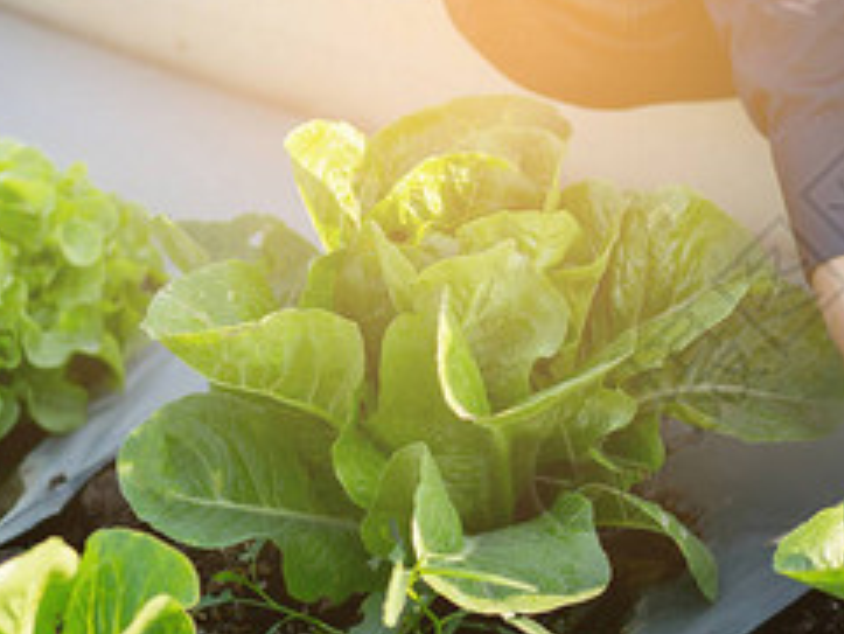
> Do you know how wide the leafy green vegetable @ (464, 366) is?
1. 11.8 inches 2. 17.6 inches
1. 11.8 inches
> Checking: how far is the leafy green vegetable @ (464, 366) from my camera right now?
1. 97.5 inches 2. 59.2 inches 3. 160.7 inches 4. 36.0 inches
4. 36.0 inches
